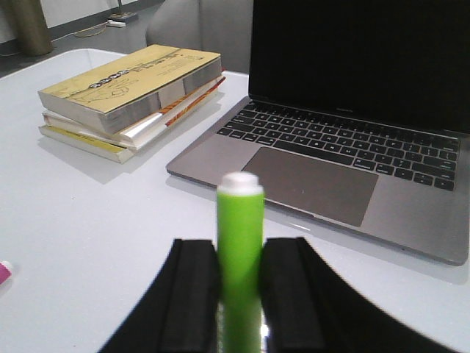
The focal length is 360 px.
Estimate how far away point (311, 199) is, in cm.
36.0
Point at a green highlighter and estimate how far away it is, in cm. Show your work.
Position in the image: (239, 243)
Endpoints: (219, 262), (259, 262)
Span in the image = 259 − 219 = 40 px
True span ≈ 1.2 cm
Distance from the camera = focal length × true span / span in the image = 360 × 1.2 / 40 = 10.8 cm
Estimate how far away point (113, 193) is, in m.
0.400
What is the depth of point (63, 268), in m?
0.319
